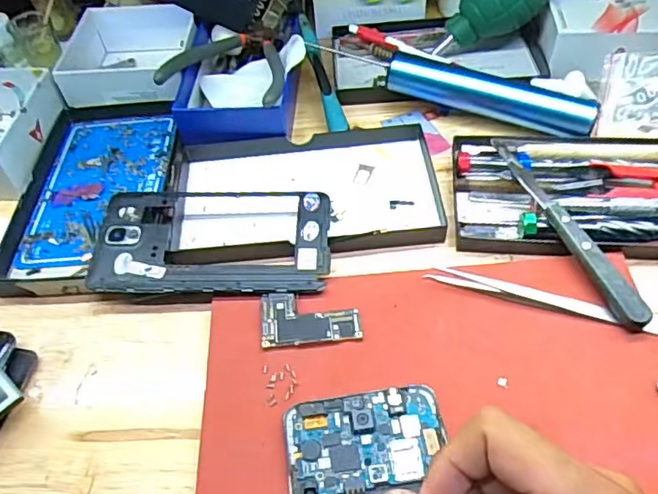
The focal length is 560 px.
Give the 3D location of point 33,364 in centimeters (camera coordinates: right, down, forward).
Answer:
(-17.2, 6.8, 32.8)

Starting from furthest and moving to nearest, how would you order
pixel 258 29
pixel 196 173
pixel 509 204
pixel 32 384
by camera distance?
pixel 258 29 > pixel 196 173 > pixel 509 204 > pixel 32 384

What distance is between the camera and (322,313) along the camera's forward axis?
12.74 inches

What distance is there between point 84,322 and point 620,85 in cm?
40.2

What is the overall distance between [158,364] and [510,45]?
402mm

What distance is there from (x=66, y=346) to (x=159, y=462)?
100 mm

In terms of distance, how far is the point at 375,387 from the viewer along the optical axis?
0.963 ft

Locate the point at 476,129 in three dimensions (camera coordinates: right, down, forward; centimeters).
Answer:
(11.3, -9.1, 43.4)

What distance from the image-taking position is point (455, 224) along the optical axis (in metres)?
0.36

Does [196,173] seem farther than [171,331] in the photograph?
Yes

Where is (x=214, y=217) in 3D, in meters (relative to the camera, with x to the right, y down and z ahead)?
(-0.079, -0.020, 0.389)

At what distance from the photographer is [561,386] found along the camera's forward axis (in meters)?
0.29

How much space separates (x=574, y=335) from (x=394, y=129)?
19.7 cm

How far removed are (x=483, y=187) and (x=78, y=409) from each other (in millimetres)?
287

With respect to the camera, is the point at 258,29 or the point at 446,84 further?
the point at 258,29

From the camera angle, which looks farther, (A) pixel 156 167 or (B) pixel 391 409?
(A) pixel 156 167

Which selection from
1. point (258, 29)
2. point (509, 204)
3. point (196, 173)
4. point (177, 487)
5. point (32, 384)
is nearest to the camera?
point (177, 487)

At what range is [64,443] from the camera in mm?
294

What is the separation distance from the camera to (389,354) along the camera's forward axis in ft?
1.00

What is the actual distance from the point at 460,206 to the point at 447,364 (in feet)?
0.41

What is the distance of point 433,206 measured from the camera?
0.38 m

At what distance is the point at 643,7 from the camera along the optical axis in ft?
1.47

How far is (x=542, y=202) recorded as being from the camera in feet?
1.14
